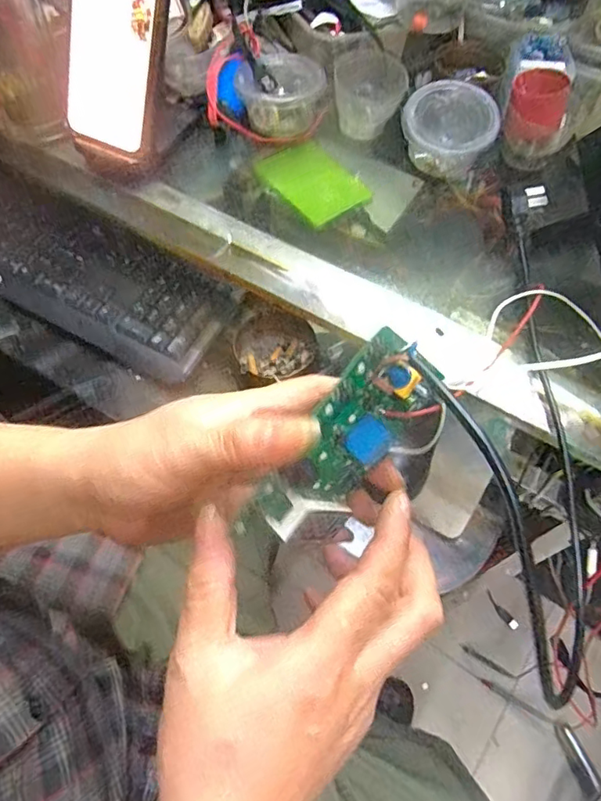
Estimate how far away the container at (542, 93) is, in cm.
48.9
